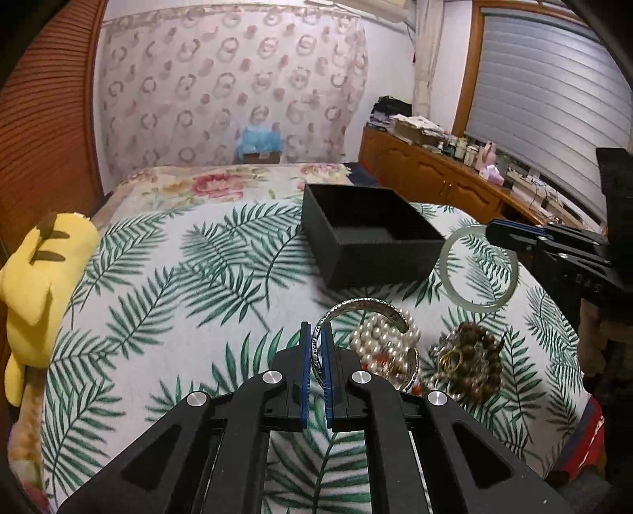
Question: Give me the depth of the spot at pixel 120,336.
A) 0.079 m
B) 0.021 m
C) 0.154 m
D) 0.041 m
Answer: C) 0.154 m

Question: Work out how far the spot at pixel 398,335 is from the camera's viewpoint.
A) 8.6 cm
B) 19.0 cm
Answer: B) 19.0 cm

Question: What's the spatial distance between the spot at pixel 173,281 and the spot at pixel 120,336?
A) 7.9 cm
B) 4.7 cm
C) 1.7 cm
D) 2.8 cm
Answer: A) 7.9 cm

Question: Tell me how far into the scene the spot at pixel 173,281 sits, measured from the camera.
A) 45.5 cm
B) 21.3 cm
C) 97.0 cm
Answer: B) 21.3 cm

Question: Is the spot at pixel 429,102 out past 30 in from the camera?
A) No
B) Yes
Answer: B) Yes

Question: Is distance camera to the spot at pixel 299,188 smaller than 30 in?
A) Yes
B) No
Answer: B) No

